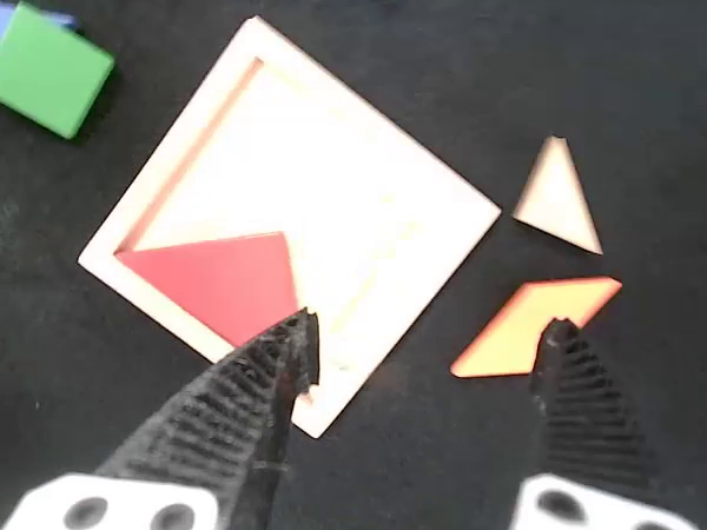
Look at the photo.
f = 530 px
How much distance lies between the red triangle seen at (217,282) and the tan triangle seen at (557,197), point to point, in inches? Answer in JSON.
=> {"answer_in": 5.7}
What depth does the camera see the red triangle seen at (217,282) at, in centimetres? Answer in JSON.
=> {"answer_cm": 22.1}
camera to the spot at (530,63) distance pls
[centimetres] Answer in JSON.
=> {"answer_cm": 21.6}
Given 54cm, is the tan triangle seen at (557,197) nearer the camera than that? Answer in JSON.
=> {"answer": true}
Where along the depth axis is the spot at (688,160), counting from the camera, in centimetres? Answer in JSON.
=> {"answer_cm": 22.4}
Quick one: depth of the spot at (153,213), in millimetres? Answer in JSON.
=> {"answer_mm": 221}
